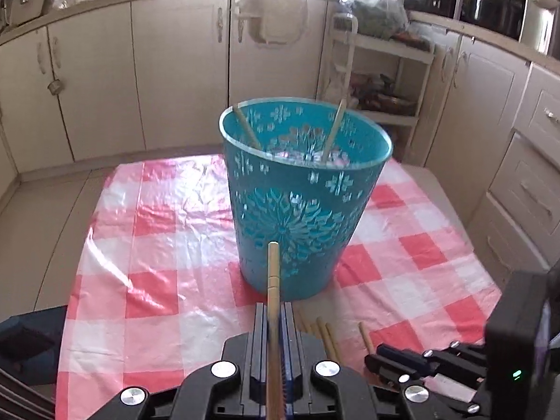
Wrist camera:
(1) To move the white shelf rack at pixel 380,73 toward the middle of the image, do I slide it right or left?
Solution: Left
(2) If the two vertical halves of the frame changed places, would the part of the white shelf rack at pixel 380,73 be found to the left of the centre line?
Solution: Yes
